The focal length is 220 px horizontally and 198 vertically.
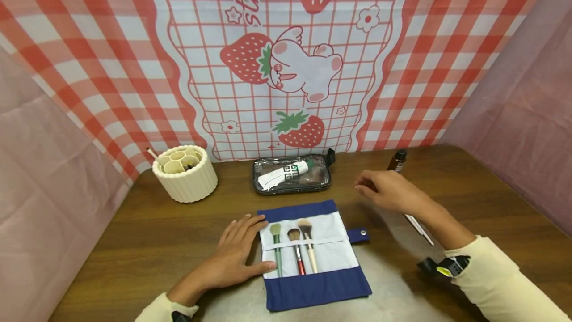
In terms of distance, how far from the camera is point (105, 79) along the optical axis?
444mm

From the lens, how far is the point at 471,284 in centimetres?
31.0

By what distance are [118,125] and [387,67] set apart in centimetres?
65.9

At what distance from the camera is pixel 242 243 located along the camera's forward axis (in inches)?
16.42

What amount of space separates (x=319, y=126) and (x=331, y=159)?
0.342ft

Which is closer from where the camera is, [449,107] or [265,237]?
[265,237]

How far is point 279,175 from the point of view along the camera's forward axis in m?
0.58

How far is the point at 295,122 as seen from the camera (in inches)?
22.46

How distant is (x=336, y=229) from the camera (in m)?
0.47

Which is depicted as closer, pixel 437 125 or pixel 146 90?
pixel 146 90

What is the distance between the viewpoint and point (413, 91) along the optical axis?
22.13 inches

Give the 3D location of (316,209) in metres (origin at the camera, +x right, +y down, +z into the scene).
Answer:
(0.075, 0.129, 0.516)

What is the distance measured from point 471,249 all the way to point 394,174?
0.16 m

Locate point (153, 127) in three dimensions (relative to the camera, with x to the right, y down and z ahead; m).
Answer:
(-0.336, -0.093, 0.548)

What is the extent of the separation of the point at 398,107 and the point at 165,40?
570 millimetres

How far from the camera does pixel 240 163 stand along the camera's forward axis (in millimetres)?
660

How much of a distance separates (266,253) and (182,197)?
0.842ft

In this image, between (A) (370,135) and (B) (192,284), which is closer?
(B) (192,284)

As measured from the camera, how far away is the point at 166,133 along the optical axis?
1.844ft

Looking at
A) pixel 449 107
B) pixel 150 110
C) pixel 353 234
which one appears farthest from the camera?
pixel 449 107

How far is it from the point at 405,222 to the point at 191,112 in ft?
1.89

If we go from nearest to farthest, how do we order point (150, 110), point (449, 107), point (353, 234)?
point (353, 234) → point (150, 110) → point (449, 107)

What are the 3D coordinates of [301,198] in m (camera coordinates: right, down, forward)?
(0.040, 0.105, 0.542)
